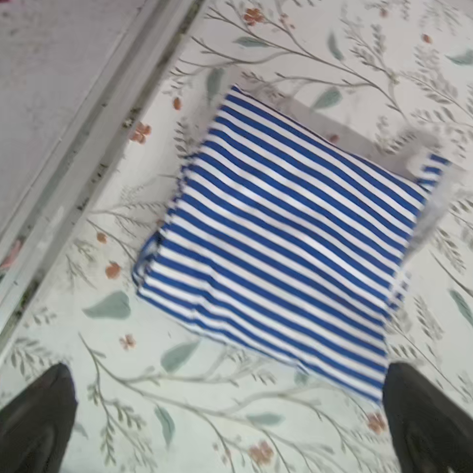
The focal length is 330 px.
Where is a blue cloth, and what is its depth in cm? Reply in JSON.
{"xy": [270, 261], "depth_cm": 21.6}
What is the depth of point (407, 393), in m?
0.09
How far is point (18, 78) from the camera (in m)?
0.23
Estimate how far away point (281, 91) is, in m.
0.27
